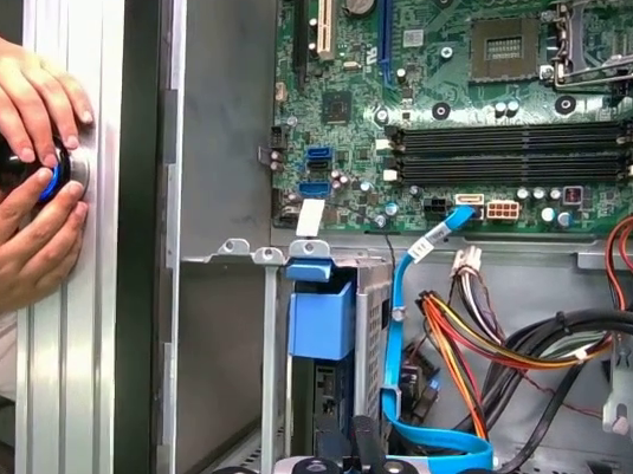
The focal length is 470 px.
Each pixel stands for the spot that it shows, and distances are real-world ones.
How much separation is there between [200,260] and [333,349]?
7.0 cm

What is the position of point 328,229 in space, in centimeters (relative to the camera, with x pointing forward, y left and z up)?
(33.4, -0.8, 0.5)

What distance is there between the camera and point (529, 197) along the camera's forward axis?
0.955 ft

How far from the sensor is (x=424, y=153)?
310 millimetres

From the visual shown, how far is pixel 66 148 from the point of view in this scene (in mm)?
404

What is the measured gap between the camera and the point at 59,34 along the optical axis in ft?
1.41

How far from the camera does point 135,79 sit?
0.20 meters

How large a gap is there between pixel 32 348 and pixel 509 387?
0.42 m

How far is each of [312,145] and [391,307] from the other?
13.6 cm

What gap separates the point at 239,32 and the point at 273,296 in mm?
191

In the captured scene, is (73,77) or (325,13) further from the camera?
(73,77)

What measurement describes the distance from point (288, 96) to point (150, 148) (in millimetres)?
169

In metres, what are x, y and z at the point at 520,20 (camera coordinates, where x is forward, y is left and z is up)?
(0.298, -0.128, 0.136)

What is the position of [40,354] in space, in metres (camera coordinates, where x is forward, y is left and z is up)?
(0.432, 0.260, -0.110)

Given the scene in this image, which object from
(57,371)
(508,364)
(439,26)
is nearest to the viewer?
(508,364)

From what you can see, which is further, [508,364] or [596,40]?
[596,40]

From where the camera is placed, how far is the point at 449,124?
31.1 centimetres

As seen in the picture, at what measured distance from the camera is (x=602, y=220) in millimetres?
282

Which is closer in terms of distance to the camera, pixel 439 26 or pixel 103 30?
pixel 439 26

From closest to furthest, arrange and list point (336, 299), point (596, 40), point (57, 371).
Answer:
point (336, 299) → point (596, 40) → point (57, 371)

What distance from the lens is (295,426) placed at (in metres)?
0.19

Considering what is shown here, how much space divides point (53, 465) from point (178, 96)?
399 mm

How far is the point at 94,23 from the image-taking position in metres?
0.42
